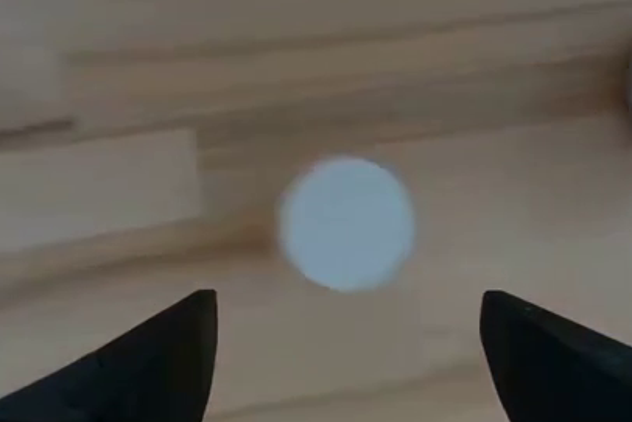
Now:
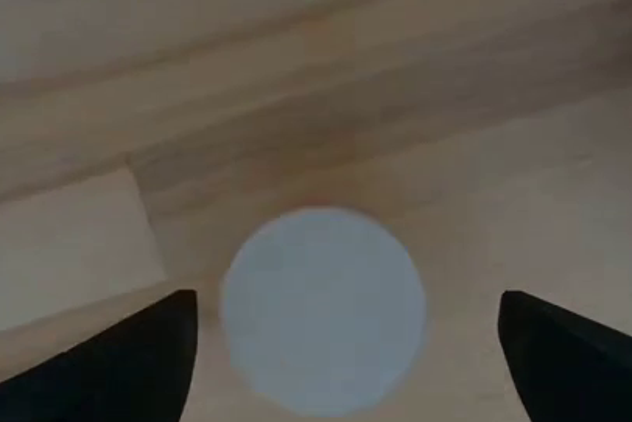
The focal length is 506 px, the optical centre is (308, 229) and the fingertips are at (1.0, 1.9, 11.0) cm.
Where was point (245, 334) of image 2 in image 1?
[292, 233]
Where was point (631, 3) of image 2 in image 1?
[548, 68]
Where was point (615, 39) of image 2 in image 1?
[533, 91]
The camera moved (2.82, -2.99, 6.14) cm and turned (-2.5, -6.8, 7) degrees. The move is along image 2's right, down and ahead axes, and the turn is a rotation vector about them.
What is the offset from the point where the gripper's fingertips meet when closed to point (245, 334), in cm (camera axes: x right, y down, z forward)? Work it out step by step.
Same point in image 1: (292, 233)
Lens distortion: small
Without the rotation = (292, 233) rotated by (2.5, 6.8, -7) degrees = (351, 209)
Parallax in y = 209 - 334 = -125 px
Pixels from centre = 209 - 229 = -20 px
Depth = (focal length · move down - pixels from centre · move ahead) / parallax = (506 · (-2.99) - (-20) · 6.14) / (-125) = (-1512.94 - (-122.8)) / (-125) = -1390.14 / (-125) = 11.1 cm
Right of the camera = (x - centre x) · depth / focal length = (245 - 308) · 11.1 / 506 = -1.4 cm
Down from the camera = (y - centre y) · depth / focal length = (334 - 229) · 11.1 / 506 = 2.3 cm
Offset = (right, down, depth) - fingertips = (-1.4, 2.3, 11.1) - (1.0, 1.9, 11.0) = (-2.4, 0.4, 0.1) cm
Between the fingers? maybe
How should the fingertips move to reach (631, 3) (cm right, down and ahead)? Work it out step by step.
Same point in image 1: (548, 68)
Lens distortion: small
Without the rotation = (548, 68) rotated by (2.5, 6.8, -7) degrees = (606, -3)
Parallax in x = 606 - 631 = -25 px
Pixels from centre = 606 - 308 = 298 px
Depth = (focal length · move right - pixels from centre · move ahead) / parallax = (506 · 2.82 - 298 · 6.14) / (-25) = (1426.92 - 1829.72) / (-25) = -402.8 / (-25) = 16.1 cm
Right of the camera ≈ 10.5 cm
Down from the camera ≈ -7.2 cm
Offset = (right, down, depth) - fingertips = (10.5, -7.2, 16.1) - (1.0, 1.9, 11.0) = (9.5, -9.1, 5.1) cm
Between the fingers? no
